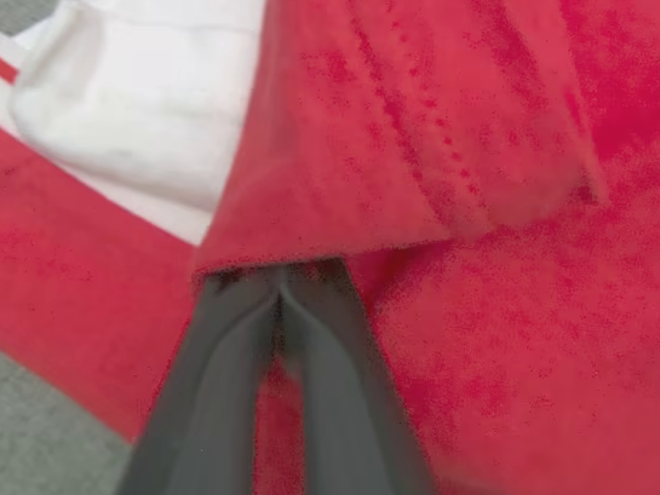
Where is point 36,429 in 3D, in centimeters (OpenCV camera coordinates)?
(-6.0, 3.7, 12.2)

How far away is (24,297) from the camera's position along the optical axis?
0.405ft

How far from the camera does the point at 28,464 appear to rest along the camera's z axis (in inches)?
4.78

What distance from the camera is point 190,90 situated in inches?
4.53

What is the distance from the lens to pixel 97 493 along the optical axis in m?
0.12

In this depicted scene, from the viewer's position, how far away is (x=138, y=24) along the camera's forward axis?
4.67 inches

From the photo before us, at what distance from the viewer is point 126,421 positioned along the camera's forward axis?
0.388 ft

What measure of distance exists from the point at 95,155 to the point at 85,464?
0.06 meters

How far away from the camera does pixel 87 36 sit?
0.11 m

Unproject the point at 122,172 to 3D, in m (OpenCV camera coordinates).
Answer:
(-0.042, -0.015, 0.117)

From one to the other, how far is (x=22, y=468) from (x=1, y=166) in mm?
63

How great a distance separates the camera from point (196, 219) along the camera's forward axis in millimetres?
119

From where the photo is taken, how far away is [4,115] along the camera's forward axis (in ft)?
0.39

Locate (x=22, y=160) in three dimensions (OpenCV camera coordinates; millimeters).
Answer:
(-66, -18, 121)

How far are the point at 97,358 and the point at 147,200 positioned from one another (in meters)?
0.03
